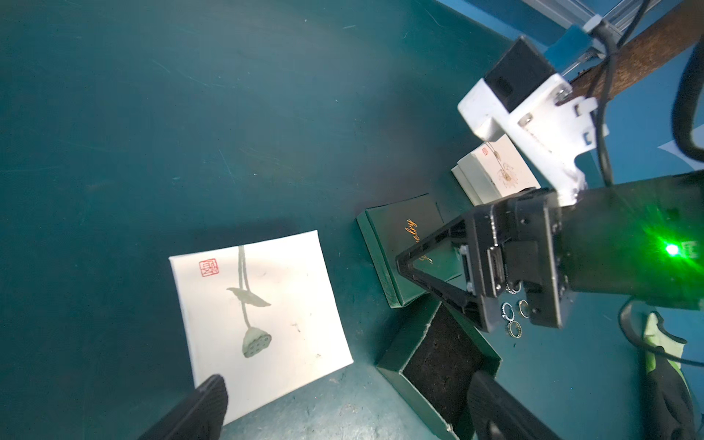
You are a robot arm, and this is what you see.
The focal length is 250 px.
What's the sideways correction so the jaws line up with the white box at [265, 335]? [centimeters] The left/right displacement of the white box at [265, 335] relative to the tool tip is 4.8 centimeters to the left.
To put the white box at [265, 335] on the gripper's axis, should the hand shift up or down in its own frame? To aim directly at the white box at [265, 335], the end effector must shift, in its own frame, down.
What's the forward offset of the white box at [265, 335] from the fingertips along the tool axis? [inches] Projected onto the approach axis, the distance from the fingertips to the white box at [265, 335] comes to 1.5 inches.
